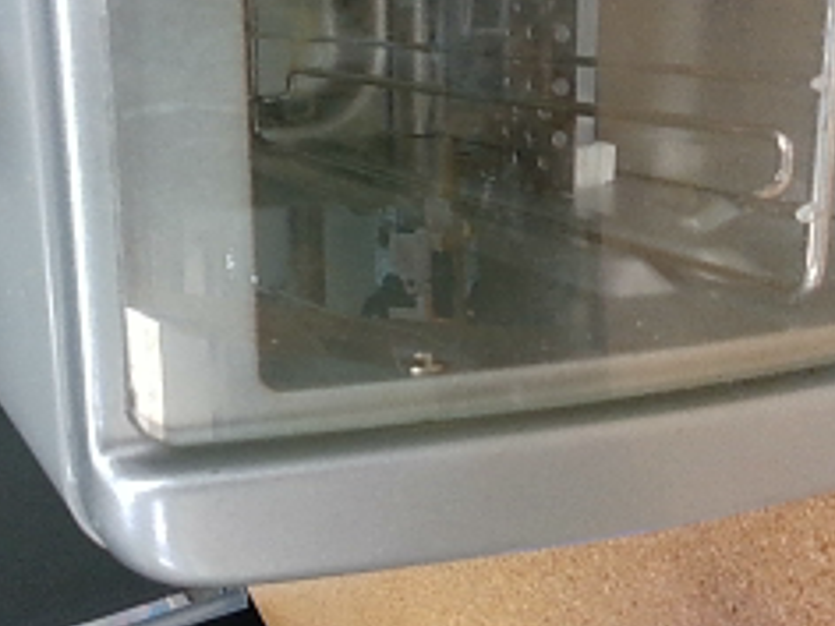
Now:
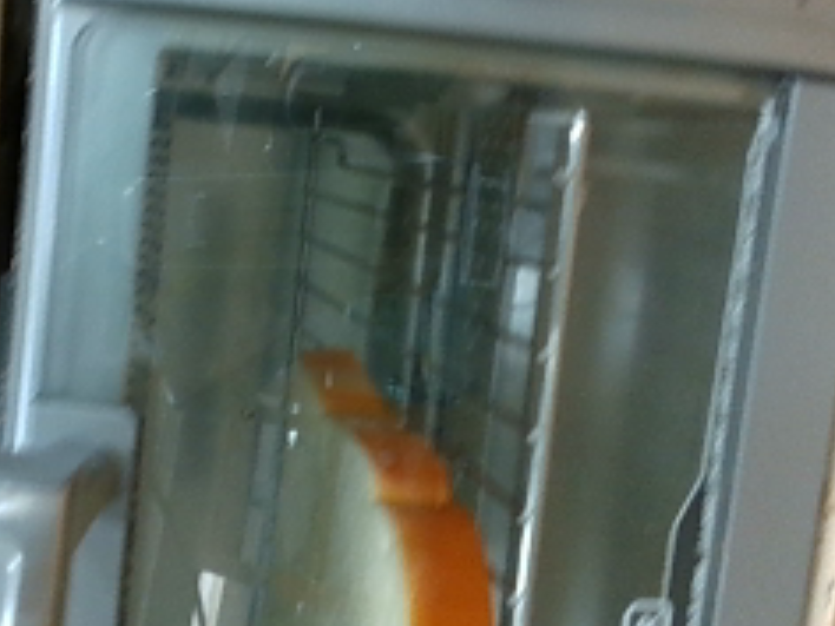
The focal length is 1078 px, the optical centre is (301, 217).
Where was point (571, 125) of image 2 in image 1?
out of view
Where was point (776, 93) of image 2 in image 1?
out of view
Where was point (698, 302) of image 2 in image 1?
out of view
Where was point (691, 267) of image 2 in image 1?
out of view
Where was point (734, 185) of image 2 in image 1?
out of view
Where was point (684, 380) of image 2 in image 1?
out of view
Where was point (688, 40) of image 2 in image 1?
out of view
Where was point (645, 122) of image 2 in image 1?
out of view
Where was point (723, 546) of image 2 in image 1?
out of view
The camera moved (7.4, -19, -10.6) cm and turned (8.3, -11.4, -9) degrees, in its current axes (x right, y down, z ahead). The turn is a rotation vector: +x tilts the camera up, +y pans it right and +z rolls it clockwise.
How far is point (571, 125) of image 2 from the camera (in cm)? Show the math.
Match in image 1: out of view, so can't triangulate
Depth ≈ 23.5 cm
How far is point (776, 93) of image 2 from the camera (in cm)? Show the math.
Match in image 1: out of view, so can't triangulate
Depth ≈ 23.6 cm
